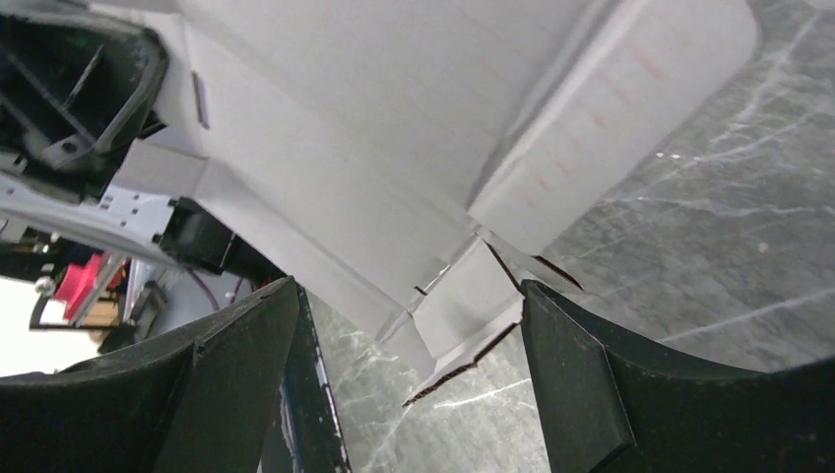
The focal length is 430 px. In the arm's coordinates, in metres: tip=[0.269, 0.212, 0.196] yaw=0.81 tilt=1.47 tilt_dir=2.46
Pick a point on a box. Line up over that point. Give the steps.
Box: at (473, 315)
Going straight down, the gripper lands at: (456, 312)
Gap right in the picture ≈ 0.006 m
Gap up in the picture ≈ -0.003 m
Picture right, in the arm's axes = (cos(yaw), sin(yaw)) = (cos(0.81), sin(0.81)) = (0.689, 0.724)
Picture up, in the arm's axes = (-sin(yaw), cos(yaw)) = (-0.724, 0.689)
Move = gap right × picture right + gap up × picture up = 0.006 × (0.689, 0.724) + (-0.003) × (-0.724, 0.689) = (0.006, 0.002) m
Target = tip + move = (0.269, 0.212) + (0.006, 0.002) = (0.275, 0.214) m
Distance to move = √(0.006² + 0.002²) = 0.006 m
Lined up before moving (within 0.02 m)? 0.006 < 0.02, so yes
